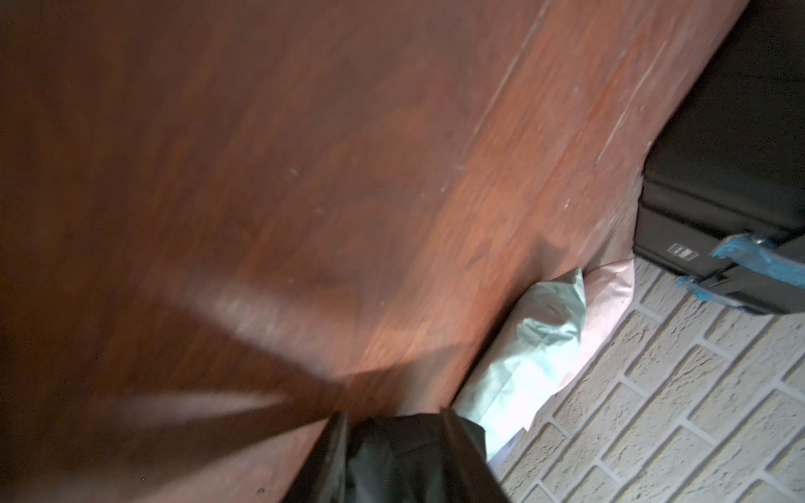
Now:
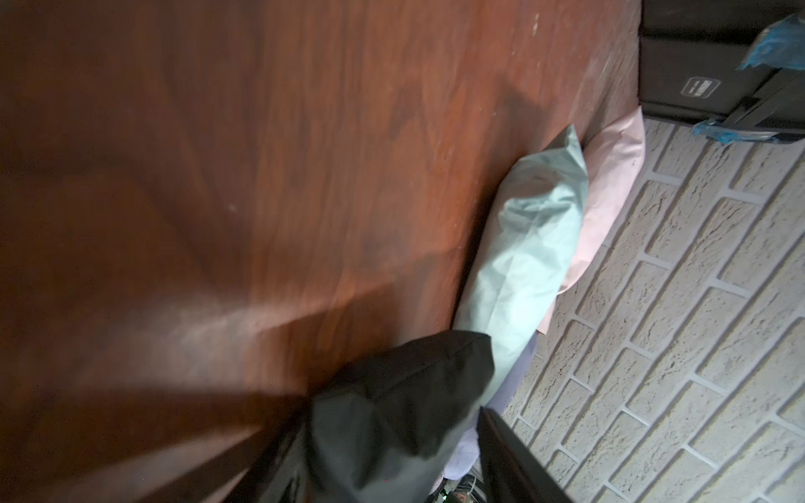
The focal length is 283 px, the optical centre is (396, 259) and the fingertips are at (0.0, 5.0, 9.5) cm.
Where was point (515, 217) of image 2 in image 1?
[529, 332]
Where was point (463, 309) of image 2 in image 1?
[469, 390]
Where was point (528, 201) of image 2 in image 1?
[542, 324]
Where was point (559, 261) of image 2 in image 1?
[556, 373]
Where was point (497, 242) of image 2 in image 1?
[511, 346]
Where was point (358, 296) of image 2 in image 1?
[402, 363]
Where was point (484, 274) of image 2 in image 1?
[494, 367]
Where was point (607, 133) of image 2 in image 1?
[605, 270]
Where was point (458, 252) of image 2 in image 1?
[477, 343]
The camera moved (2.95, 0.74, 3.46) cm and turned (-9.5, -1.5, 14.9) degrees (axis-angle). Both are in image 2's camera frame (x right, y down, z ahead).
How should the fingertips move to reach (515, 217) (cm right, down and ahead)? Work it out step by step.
In image 1: (529, 332)
Lens distortion: small, but non-square pixels can throw off triangulation
Estimated depth ≈ 11.7 cm
Right of the camera = (x - centre x) × depth / focal length = (515 - 396) × 11.7 / 283 = 4.9 cm
Down from the camera = (y - centre y) × depth / focal length = (217 - 259) × 11.7 / 283 = -1.7 cm
Offset = (right, down, depth) - fingertips = (4.9, -1.7, 11.7) - (0.0, 5.0, 9.5) = (4.9, -6.7, 2.2) cm
Between the fingers? no
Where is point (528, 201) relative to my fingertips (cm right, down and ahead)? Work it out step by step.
In image 1: (542, 324)
Lens distortion: small, but non-square pixels can throw off triangulation
Estimated depth ≈ 11.4 cm
Right of the camera = (x - centre x) × depth / focal length = (528 - 396) × 11.4 / 283 = 5.3 cm
Down from the camera = (y - centre y) × depth / focal length = (201 - 259) × 11.4 / 283 = -2.3 cm
Offset = (right, down, depth) - fingertips = (5.3, -2.3, 11.4) - (0.0, 5.0, 9.5) = (5.3, -7.3, 1.9) cm
Between the fingers? no
